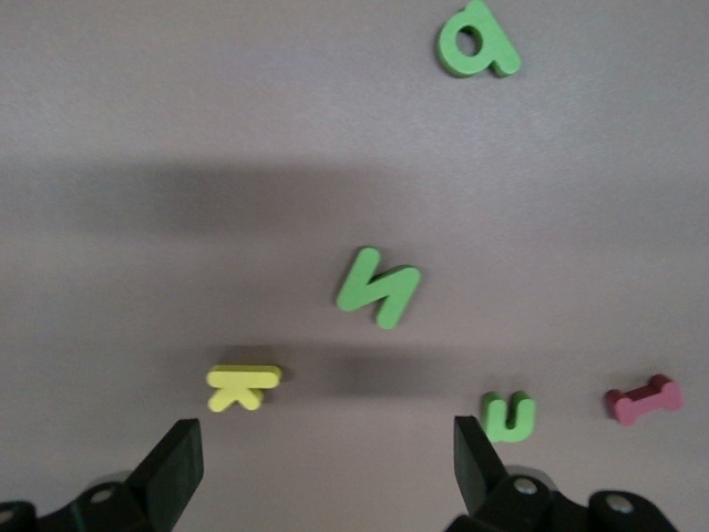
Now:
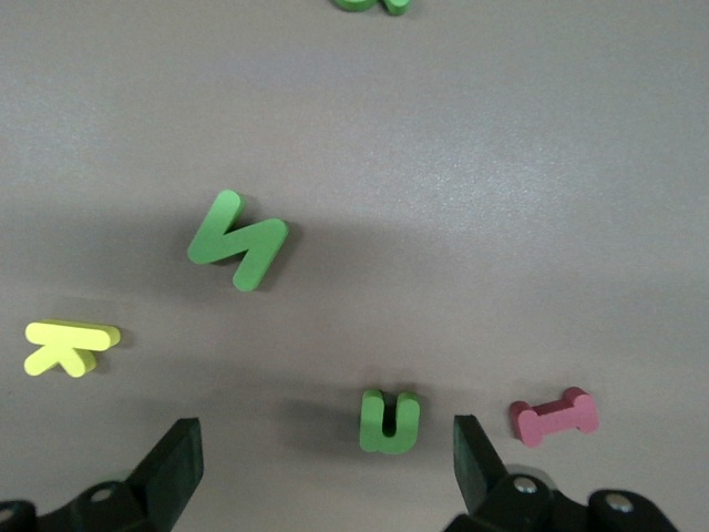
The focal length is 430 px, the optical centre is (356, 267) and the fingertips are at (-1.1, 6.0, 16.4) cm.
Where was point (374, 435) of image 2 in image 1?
[499, 428]
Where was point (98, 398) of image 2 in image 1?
[269, 424]
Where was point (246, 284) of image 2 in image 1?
[387, 323]
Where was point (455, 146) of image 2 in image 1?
[557, 189]
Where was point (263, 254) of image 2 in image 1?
[400, 297]
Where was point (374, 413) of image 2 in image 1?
[498, 412]
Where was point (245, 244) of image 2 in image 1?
[385, 291]
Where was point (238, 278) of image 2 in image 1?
[381, 319]
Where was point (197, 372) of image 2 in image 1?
[349, 396]
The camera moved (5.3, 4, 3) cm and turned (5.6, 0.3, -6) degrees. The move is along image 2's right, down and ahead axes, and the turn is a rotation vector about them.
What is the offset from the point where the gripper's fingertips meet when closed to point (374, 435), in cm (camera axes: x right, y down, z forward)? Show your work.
Same point in image 1: (499, 428)
Lens distortion: small
Without the rotation = (499, 428) rotated by (-5.6, -0.3, 6) degrees = (482, 492)
Shift in x = 482 − 374 = 108 px
Pixels from centre = 482 − 356 = 126 px
Depth = (focal length × move right − pixels from centre × move ahead) / shift = (430 × 5.3 − 126 × 3) / 108 = (2279 − 378) / 108 = 1901 / 108 = 17.6 cm
Right of the camera = (x − centre x) × depth / focal length = (374 − 356) × 17.6 / 430 = 0.7 cm
Down from the camera = (y − centre y) × depth / focal length = (435 − 267) × 17.6 / 430 = 6.9 cm
Offset = (right, down, depth) − fingertips = (0.7, 6.9, 17.6) − (-1.1, 6.0, 16.4) = (1.8, 0.9, 1.2) cm
Between the fingers? maybe
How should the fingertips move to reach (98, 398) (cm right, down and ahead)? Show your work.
Same point in image 1: (269, 424)
Lens distortion: small
Without the rotation = (269, 424) rotated by (-5.6, -0.3, 6) degrees = (244, 463)
Shift in x = 244 − 98 = 146 px
Pixels from centre = 244 − 356 = -112 px
Depth = (focal length × move right − pixels from centre × move ahead) / shift = (430 × 5.3 − (-112) × 3) / 146 = (2279 − (-336)) / 146 = 2615 / 146 = 17.9 cm
Right of the camera ≈ -10.9 cm
Down from the camera ≈ 5.5 cm
Offset = (right, down, depth) − fingertips = (-10.9, 5.5, 17.9) − (-1.1, 6.0, 16.4) = (-9.8, -0.5, 1.5) cm
Between the fingers? no
